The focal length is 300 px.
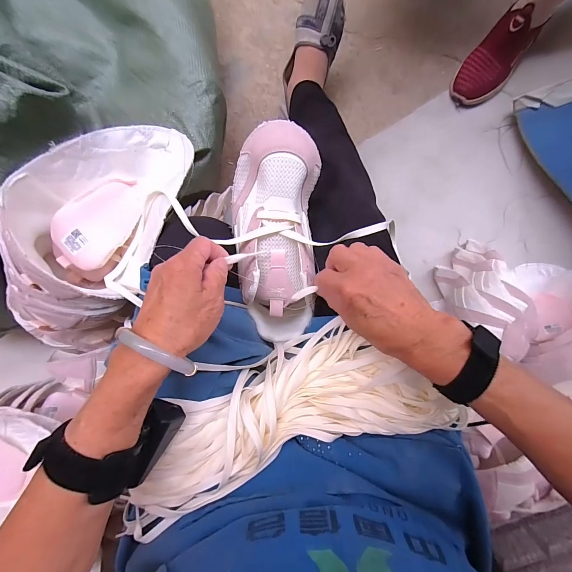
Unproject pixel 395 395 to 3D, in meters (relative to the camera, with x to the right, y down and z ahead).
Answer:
(0.108, 0.107, 0.295)

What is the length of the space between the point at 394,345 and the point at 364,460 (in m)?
0.126

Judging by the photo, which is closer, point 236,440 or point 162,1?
point 236,440

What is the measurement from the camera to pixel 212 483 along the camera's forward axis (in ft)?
0.950

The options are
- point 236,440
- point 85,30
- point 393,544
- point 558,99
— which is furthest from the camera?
point 558,99

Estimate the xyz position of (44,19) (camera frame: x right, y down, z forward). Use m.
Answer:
(-0.420, -0.463, 0.522)

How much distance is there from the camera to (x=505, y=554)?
499mm

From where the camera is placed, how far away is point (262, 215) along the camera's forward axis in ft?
1.024

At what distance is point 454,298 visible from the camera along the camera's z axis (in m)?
0.575

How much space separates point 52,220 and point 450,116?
75.3 cm

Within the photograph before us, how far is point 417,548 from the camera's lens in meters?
0.224

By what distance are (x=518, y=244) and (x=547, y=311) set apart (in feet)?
0.517

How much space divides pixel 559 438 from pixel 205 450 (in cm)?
28.8

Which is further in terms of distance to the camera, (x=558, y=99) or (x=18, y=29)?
(x=558, y=99)

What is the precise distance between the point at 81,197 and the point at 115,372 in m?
0.259

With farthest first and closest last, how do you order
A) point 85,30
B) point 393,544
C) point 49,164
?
point 85,30 → point 49,164 → point 393,544

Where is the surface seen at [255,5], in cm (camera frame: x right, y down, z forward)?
(-6.8, -62.1, 66.4)

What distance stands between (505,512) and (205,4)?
37.89 inches

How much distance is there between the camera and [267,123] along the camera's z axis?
302 millimetres

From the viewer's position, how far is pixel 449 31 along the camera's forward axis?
2.145ft

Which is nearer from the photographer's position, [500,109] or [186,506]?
[186,506]

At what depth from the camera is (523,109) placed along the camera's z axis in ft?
1.998

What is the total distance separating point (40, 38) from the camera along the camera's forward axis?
0.513 meters
